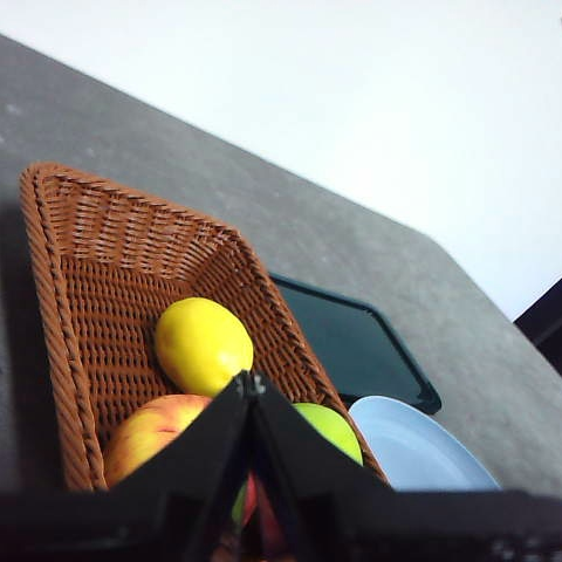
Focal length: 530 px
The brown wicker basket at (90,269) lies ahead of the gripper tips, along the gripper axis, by 258 millimeters.
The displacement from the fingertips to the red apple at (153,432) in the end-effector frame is 41 millimeters left, 69 millimeters down and 76 millimeters forward.
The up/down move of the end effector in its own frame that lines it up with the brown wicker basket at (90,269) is 58 millimeters down.
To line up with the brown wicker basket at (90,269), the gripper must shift left.
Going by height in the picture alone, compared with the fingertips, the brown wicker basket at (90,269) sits higher.
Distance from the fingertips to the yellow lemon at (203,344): 195 millimeters.
